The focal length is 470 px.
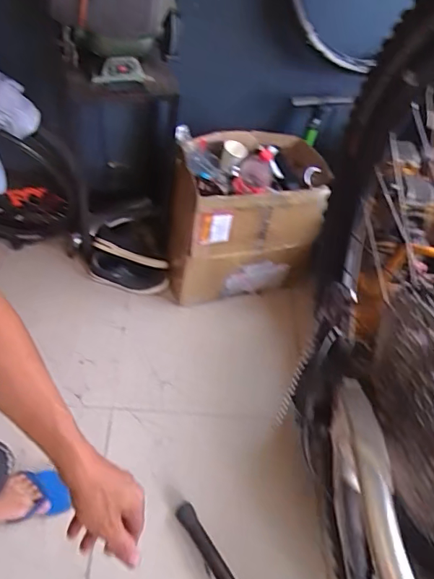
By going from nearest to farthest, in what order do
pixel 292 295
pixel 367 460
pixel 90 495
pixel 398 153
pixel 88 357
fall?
1. pixel 367 460
2. pixel 90 495
3. pixel 398 153
4. pixel 88 357
5. pixel 292 295

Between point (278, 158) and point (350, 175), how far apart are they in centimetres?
23.9

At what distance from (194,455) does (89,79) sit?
1.06 metres

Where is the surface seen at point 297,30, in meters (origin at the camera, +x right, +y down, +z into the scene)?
(0.212, -0.681, 1.154)

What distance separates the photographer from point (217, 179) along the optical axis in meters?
1.36

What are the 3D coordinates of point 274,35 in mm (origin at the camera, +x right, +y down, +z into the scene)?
(153, -682, 1175)

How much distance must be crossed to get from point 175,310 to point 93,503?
43.01 inches

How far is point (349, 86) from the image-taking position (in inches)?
50.46

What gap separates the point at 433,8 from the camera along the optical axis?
1.208 ft

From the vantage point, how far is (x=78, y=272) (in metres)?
1.61

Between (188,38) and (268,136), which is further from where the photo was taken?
(268,136)

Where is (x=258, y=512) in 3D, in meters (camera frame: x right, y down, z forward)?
(0.108, 0.583, 1.345)

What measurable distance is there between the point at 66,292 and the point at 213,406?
2.004 feet

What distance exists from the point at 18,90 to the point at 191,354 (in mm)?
953

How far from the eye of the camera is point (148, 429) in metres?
1.39

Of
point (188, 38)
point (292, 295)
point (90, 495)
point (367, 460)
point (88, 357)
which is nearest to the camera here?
point (367, 460)

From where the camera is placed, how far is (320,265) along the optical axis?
1.75 metres

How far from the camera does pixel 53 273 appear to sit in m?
1.59

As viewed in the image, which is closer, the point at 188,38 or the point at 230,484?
the point at 188,38

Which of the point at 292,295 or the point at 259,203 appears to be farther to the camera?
the point at 292,295

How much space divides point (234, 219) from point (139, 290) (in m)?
0.43

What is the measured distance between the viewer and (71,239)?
162.8 cm

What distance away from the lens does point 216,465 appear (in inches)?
54.59
